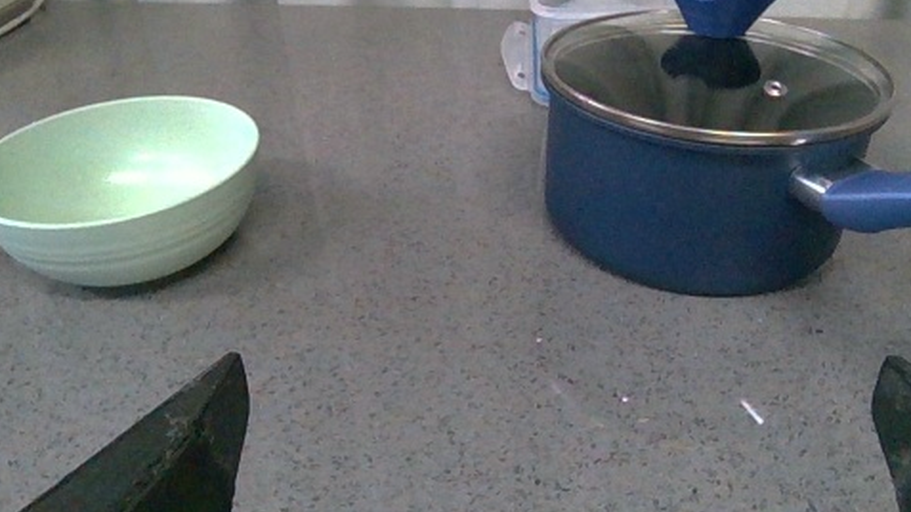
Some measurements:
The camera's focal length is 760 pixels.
The long handle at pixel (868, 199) lands on which side, left or right, if the image is flipped top-to-bottom? -> right
Between the long handle and the image centre, which has the larger pixel x-coordinate, the centre or the object? -> the object
